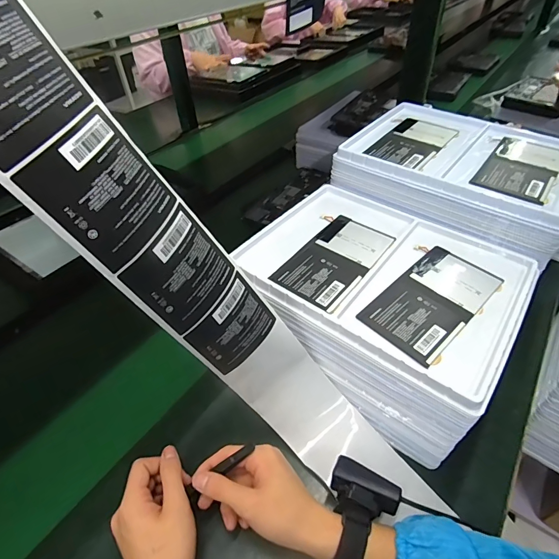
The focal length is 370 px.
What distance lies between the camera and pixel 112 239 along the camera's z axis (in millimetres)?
239

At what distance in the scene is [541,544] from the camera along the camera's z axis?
2.960 feet

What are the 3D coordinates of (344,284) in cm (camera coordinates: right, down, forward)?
(7.9, 0.6, 44.4)

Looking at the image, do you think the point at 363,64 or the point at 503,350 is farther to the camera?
the point at 363,64

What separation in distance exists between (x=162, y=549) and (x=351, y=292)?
31.4cm

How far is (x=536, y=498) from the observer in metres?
0.918

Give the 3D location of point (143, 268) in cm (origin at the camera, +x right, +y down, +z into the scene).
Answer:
(-9.7, -0.8, 26.2)

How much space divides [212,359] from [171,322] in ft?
0.218

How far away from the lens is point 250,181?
39.07 inches

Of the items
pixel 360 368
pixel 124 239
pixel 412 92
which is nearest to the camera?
pixel 124 239

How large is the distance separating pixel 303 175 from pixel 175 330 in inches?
26.26

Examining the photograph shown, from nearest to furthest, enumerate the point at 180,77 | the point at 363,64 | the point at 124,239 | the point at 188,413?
the point at 124,239 → the point at 188,413 → the point at 180,77 → the point at 363,64

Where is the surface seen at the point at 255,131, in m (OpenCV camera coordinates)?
(-0.124, -0.781, 1.930)

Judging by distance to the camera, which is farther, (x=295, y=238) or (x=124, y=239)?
(x=295, y=238)

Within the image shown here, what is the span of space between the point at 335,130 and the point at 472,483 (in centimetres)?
77.3

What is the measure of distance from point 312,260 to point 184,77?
84.8 centimetres

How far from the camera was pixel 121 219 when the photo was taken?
242 millimetres

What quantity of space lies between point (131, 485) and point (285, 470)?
15.1 centimetres

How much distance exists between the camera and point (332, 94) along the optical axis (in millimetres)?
1856

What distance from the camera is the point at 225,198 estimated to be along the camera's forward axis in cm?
97.7

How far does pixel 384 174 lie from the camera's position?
1.754ft

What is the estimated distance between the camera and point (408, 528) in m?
0.346

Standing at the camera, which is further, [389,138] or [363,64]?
[363,64]
